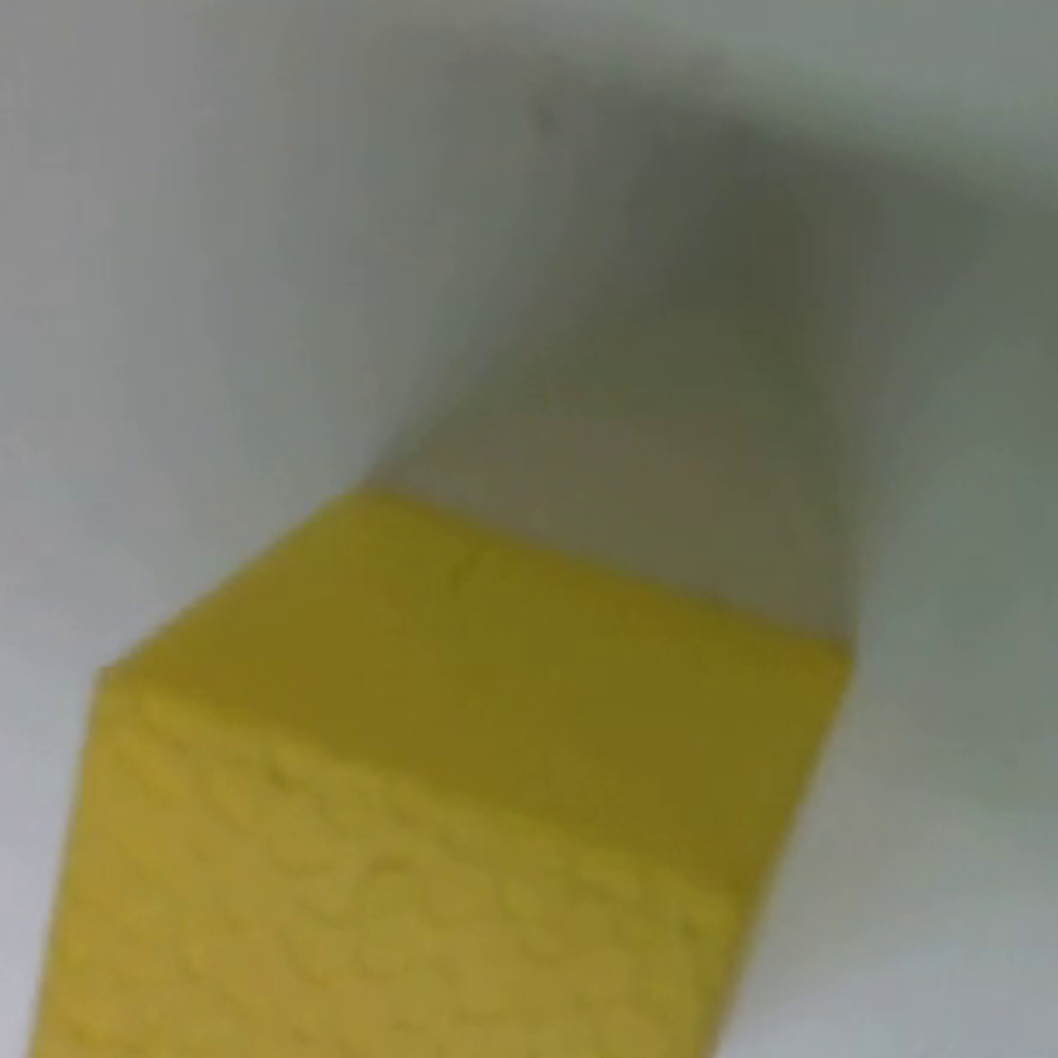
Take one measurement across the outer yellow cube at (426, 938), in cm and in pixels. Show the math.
Real size ≈ 3.4 cm
Edges: (77, 818), (713, 1038)
Size in the image = √((713 - 77)² + (1038 - 818)²) = 673 px
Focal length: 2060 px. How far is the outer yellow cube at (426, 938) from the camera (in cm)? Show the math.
Distance from the camera = focal length · real size / size in the image = 2060 · 3.4 / 673 = 10.4 cm
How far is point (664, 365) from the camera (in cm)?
13.7
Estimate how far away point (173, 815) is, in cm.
10.5
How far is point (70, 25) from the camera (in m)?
0.135
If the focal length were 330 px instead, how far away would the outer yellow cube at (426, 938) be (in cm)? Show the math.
Distance from the camera = focal length · real size / size in the image = 330 · 3.4 / 673 = 1.7 cm
